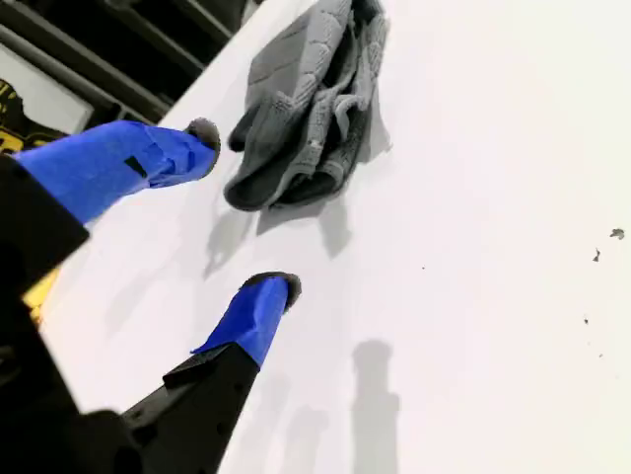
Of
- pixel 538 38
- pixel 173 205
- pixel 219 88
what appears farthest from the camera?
pixel 219 88

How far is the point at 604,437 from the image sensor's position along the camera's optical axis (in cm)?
11.8

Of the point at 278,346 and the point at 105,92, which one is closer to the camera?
the point at 278,346

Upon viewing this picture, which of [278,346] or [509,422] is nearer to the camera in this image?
[509,422]

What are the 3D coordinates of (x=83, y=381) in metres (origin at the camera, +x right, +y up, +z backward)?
(-0.234, -0.144, -0.445)

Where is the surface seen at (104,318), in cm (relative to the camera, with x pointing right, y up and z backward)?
(-24.0, -9.2, -50.0)

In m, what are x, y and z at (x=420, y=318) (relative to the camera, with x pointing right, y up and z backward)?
(0.041, -0.033, -0.179)

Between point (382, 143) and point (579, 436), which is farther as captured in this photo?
point (382, 143)

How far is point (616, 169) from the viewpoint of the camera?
0.492ft

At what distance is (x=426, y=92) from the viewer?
0.251 m

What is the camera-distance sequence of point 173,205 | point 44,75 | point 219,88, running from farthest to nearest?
point 44,75 → point 219,88 → point 173,205

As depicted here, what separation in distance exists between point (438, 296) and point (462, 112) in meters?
0.098

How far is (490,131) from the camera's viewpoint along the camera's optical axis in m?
0.201

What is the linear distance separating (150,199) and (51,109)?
3091 millimetres

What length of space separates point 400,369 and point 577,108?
0.122 meters

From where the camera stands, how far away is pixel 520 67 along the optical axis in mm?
206

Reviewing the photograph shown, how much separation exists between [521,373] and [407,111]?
16.2 cm

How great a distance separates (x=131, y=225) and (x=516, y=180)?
1.809ft

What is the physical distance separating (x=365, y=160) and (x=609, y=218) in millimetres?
142

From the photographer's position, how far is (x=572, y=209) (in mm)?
155

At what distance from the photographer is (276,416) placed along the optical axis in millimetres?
213

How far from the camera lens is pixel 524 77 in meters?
0.201

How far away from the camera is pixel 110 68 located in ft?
10.400
